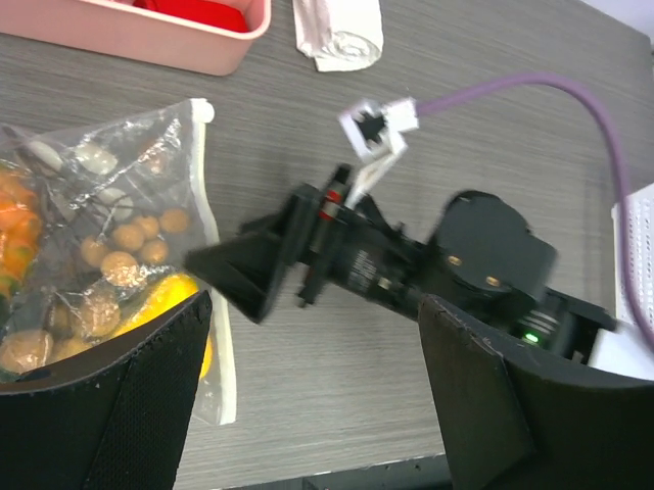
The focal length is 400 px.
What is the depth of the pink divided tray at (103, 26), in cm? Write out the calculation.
Actual size ≈ 19.2 cm
Edge pixels: (25, 37), (258, 37)
Apparent size = 258 - 25 = 233 px
Distance = focal length · actual size / apparent size = 400 · 19.2 / 233 = 33.0 cm
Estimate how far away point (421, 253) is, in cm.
26.2
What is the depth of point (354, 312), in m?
0.429
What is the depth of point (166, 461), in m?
0.101
